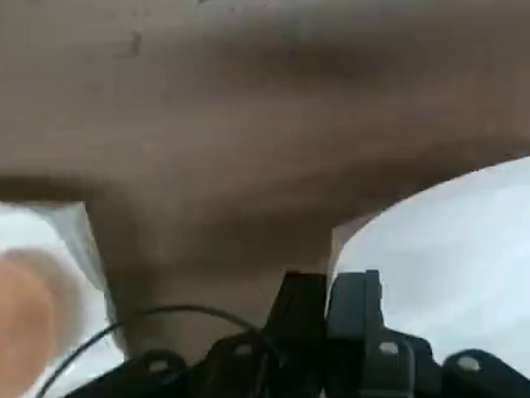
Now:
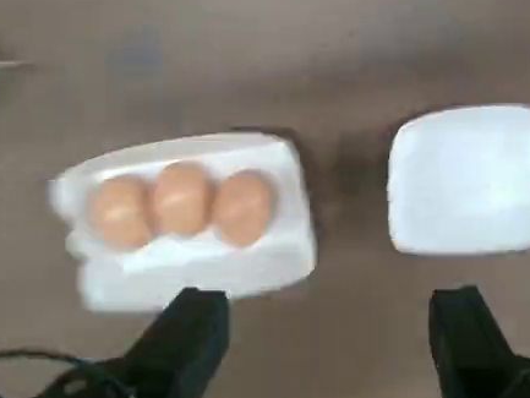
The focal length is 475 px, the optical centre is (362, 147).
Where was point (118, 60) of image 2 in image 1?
out of view
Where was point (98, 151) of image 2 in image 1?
out of view
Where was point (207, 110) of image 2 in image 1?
out of view
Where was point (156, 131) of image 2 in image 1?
out of view
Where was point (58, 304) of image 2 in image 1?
out of view
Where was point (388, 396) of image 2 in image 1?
out of view
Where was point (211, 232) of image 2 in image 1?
out of view
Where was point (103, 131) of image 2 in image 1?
out of view
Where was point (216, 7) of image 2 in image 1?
out of view
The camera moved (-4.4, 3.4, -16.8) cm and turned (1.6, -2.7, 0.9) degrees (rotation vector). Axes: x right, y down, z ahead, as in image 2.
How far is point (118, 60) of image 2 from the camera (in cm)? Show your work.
Same point in image 1: out of view, so can't triangulate
Depth ≈ 34.1 cm
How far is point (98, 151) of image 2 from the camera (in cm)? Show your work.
Same point in image 1: out of view, so can't triangulate
Depth ≈ 35.5 cm
